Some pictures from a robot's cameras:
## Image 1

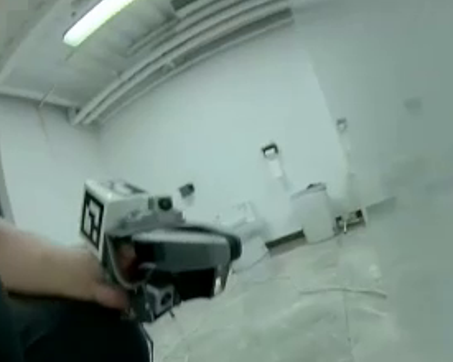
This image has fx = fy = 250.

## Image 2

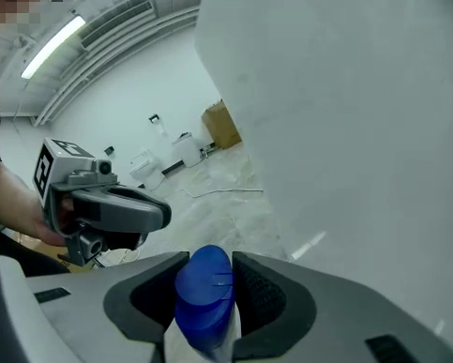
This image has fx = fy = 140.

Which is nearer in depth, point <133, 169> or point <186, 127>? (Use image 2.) Point <133, 169>.
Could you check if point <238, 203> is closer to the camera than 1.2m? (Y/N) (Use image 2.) Y.
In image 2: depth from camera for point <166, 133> 2.54m.
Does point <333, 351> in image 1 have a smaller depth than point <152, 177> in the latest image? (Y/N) Y.
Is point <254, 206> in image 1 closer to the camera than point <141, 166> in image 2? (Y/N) N.
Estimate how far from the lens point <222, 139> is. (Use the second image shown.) 2.05m.
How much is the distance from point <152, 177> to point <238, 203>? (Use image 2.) 1.92m.
